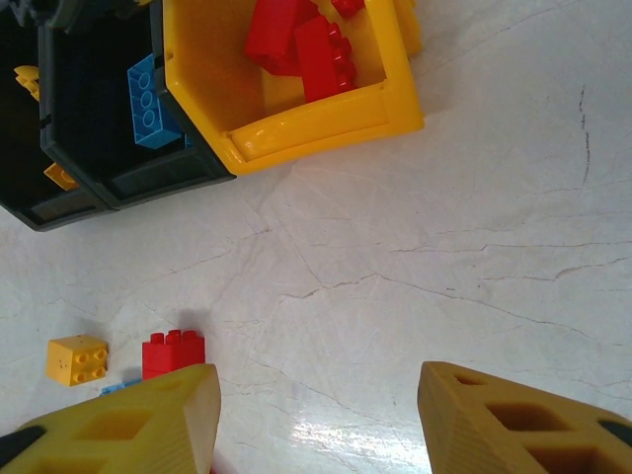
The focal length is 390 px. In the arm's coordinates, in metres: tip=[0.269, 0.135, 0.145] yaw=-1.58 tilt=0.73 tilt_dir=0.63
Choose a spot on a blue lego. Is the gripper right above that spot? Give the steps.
Blue lego: pixel (156, 128)
Going straight down, the gripper lands at: (434, 324)
Error right in the picture ≈ -0.195 m
Error up in the picture ≈ 0.141 m
Picture right, in the arm's axes = (cos(yaw), sin(yaw)) = (cos(-1.58), sin(-1.58)) = (-0.009, -1.000)
Picture up, in the arm's axes = (-sin(yaw), cos(yaw)) = (1.000, -0.009)
Move = error right × picture right + error up × picture up = -0.195 × (-0.009, -1.000) + 0.141 × (1.000, -0.009) = (0.143, 0.194) m
Goal = tip + move = (0.269, 0.135) + (0.143, 0.194) = (0.412, 0.329) m
Length of the move = √(0.143² + 0.194²) = 0.241 m
Lined up (within 0.02 m)? 0.241 ≥ 0.02, so no
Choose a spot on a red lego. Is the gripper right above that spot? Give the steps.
Red lego: pixel (328, 69)
Going straight down, the gripper lands at: (434, 324)
Error right in the picture ≈ -0.043 m
Error up in the picture ≈ 0.140 m
Picture right, in the arm's axes = (cos(yaw), sin(yaw)) = (cos(-1.58), sin(-1.58)) = (-0.009, -1.000)
Picture up, in the arm's axes = (-sin(yaw), cos(yaw)) = (1.000, -0.009)
Move = error right × picture right + error up × picture up = -0.043 × (-0.009, -1.000) + 0.140 × (1.000, -0.009) = (0.140, 0.042) m
Goal = tip + move = (0.269, 0.135) + (0.140, 0.042) = (0.409, 0.177) m
Length of the move = √(0.140² + 0.042²) = 0.146 m
Lined up (within 0.02 m)? 0.146 ≥ 0.02, so no
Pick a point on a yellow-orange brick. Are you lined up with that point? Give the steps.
Yellow-orange brick: pixel (75, 359)
Going straight down, the gripper lands at: (434, 324)
Error right in the picture ≈ -0.291 m
Error up in the picture ≈ -0.040 m
Picture right, in the arm's axes = (cos(yaw), sin(yaw)) = (cos(-1.58), sin(-1.58)) = (-0.009, -1.000)
Picture up, in the arm's axes = (-sin(yaw), cos(yaw)) = (1.000, -0.009)
Move = error right × picture right + error up × picture up = -0.291 × (-0.009, -1.000) + (-0.040) × (1.000, -0.009) = (-0.037, 0.291) m
Goal = tip + move = (0.269, 0.135) + (-0.037, 0.291) = (0.232, 0.426) m
Length of the move = √((-0.037)² + 0.291²) = 0.293 m
Lined up (within 0.02 m)? 0.293 ≥ 0.02, so no
